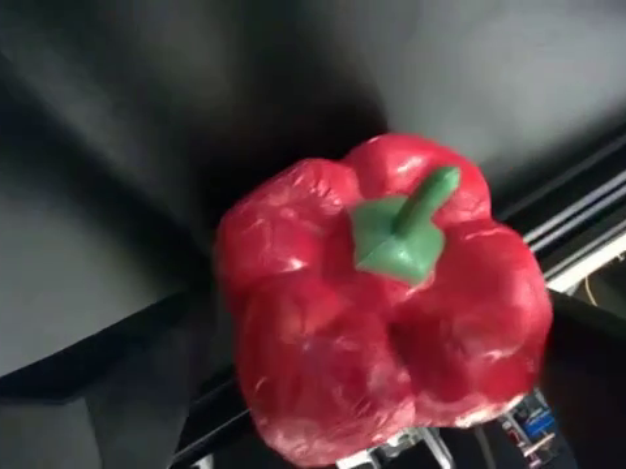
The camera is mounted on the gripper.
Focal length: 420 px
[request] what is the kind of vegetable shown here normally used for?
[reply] eating or cooking
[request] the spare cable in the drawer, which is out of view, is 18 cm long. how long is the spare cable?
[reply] the spare cable is 18 cm long.
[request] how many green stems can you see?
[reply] there is one green stem.
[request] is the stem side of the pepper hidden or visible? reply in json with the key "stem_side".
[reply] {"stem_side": "visible"}
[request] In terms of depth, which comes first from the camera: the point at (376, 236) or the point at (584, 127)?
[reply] point at (376, 236)
